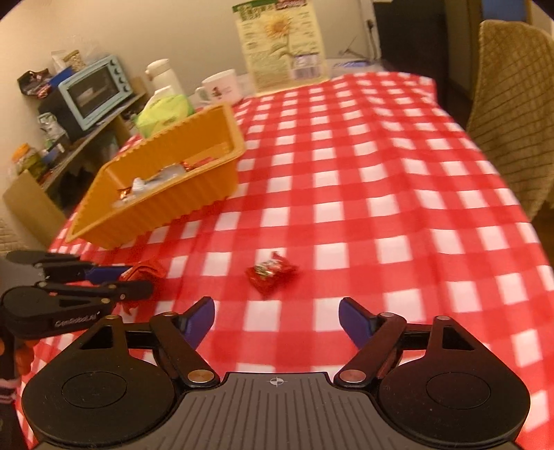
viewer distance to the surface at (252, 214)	28.5cm
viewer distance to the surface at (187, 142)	41.1cm
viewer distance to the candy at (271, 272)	21.1cm
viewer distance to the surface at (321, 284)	21.1cm
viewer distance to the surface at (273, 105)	49.1cm
